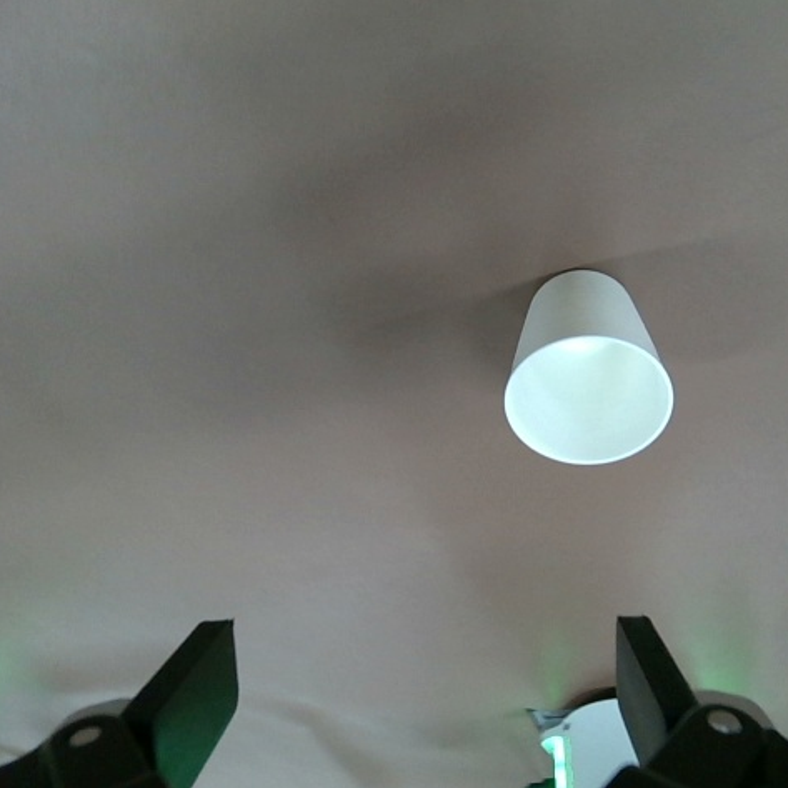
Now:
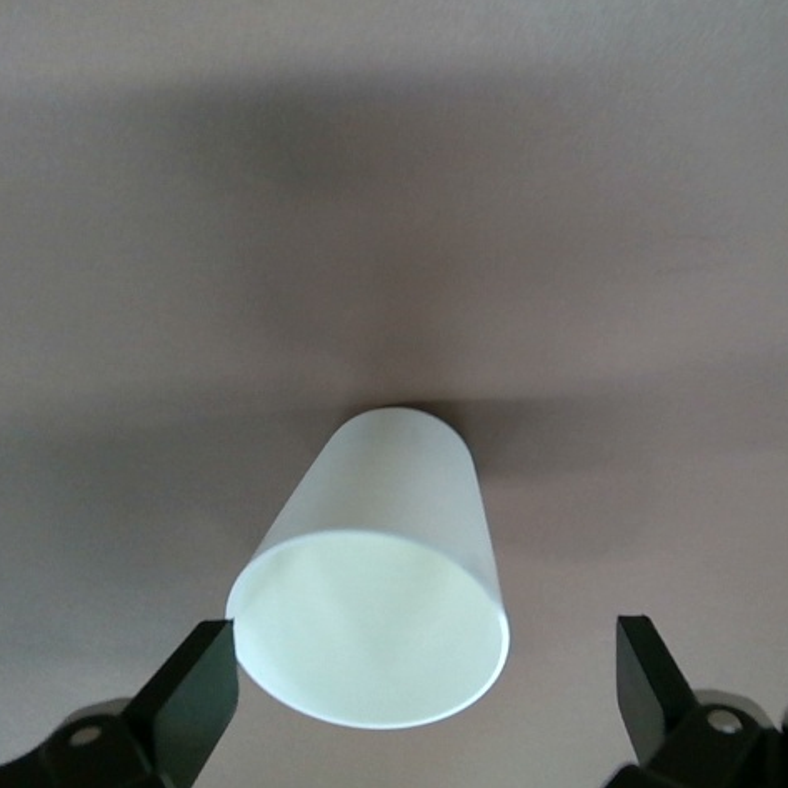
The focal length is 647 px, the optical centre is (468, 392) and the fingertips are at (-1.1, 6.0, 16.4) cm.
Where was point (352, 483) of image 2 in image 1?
[561, 317]
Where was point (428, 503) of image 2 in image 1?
[609, 322]
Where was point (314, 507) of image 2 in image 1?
[542, 333]
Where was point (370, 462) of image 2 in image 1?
[565, 303]
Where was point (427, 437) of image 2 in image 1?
[598, 285]
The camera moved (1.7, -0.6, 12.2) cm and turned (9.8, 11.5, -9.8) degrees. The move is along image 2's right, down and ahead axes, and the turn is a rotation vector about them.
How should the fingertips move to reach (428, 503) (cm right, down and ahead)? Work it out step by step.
Same point in image 1: (609, 322)
Lens distortion: small
With the camera's turn undone = (609, 322) rotated by (-9.8, -11.5, 9.8) degrees = (477, 447)
Parallax in y = 447 − 503 = -56 px
Pixels from centre = 447 − 392 = 55 px
Depth = (focal length × move down − pixels from centre × move ahead) / parallax = (647 × (-0.6) − 55 × 12.2) / (-56) = (-388.2 − 671) / (-56) = -1059.2 / (-56) = 18.9 cm
Right of the camera = (x − centre x) × depth / focal length = (428 − 468) × 18.9 / 647 = -1.2 cm
Down from the camera = (y − centre y) × depth / focal length = (503 − 392) × 18.9 / 647 = 3.2 cm
Offset = (right, down, depth) − fingertips = (-1.2, 3.2, 18.9) − (-1.1, 6.0, 16.4) = (-0.1, -2.8, 2.5) cm
Would closing now pinch that exact spot? no
